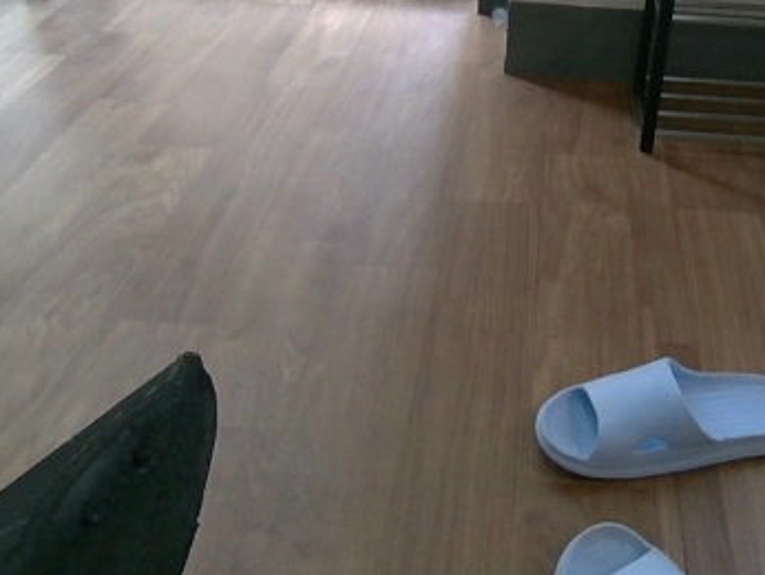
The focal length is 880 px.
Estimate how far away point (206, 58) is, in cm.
142.3
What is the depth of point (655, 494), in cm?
70.3
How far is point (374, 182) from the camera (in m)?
1.091
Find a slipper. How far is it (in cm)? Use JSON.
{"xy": [655, 419], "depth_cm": 69.6}
